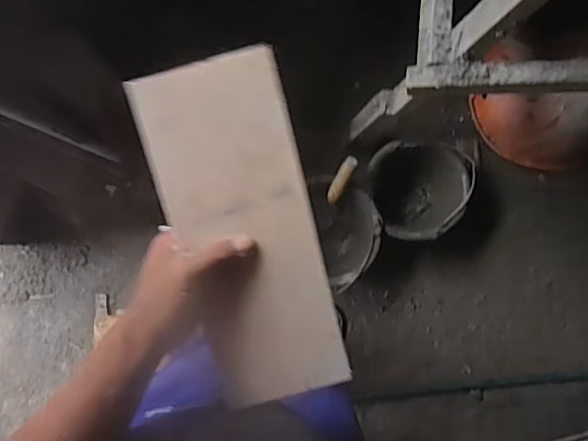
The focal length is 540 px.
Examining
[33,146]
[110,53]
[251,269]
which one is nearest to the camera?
[251,269]

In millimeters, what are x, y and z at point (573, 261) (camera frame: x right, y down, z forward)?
(775, 114, 1498)

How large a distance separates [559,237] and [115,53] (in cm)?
130.6

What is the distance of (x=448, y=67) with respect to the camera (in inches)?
37.31

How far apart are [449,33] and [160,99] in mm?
671

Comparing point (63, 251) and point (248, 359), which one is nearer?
point (248, 359)

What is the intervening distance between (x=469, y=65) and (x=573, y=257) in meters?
0.828

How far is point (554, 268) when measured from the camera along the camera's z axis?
58.96 inches

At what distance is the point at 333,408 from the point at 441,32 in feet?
2.182

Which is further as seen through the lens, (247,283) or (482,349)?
(482,349)

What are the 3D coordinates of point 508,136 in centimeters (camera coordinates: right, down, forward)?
(57.8, -22.6, 145.1)

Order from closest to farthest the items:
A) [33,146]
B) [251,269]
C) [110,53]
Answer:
[251,269], [33,146], [110,53]

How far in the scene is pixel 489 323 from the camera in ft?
4.876

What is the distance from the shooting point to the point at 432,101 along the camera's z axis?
1505mm

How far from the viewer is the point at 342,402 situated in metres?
0.832

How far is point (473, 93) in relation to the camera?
1463 mm

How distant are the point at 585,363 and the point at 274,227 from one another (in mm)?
1341

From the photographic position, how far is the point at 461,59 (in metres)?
0.931

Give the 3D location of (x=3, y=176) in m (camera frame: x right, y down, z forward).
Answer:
(-0.632, -0.096, 1.175)

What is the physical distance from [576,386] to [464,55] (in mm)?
1042

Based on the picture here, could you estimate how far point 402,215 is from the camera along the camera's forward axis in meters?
1.433

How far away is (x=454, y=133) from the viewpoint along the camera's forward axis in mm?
1506

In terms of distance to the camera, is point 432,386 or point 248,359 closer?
point 248,359
